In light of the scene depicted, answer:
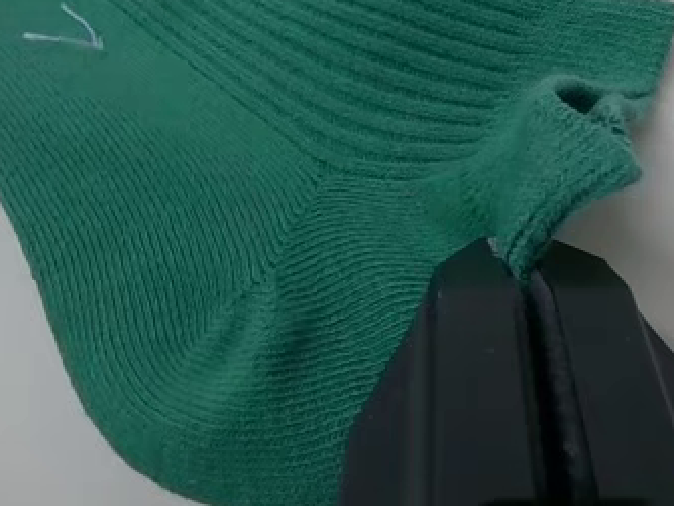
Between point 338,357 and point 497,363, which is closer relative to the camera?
point 497,363

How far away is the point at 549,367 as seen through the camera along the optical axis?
69mm

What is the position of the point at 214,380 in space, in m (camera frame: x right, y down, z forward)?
(-0.016, 0.016, 0.109)

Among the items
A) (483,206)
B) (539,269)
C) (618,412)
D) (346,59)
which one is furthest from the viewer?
(346,59)

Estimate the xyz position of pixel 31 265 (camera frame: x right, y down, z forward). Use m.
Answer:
(-0.046, 0.001, 0.128)

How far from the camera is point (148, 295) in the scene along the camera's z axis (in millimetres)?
119

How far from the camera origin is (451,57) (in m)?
0.12

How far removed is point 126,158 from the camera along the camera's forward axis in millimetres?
132

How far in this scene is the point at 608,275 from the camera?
0.266ft

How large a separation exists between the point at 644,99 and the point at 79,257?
3.42 inches

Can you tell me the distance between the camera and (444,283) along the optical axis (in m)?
0.08

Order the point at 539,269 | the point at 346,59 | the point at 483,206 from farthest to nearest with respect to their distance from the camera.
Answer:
the point at 346,59, the point at 483,206, the point at 539,269

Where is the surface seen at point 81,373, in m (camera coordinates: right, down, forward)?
(-0.035, 0.017, 0.119)

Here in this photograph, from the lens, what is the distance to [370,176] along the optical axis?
11.9cm

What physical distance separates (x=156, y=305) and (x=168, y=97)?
1.54 inches

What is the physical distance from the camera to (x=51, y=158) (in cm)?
13.6

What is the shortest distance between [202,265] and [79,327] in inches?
0.77

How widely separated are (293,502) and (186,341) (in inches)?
1.07

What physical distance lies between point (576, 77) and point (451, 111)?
0.065 ft

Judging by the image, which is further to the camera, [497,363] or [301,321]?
[301,321]

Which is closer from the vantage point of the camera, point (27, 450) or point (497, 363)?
point (497, 363)

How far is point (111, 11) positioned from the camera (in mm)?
152
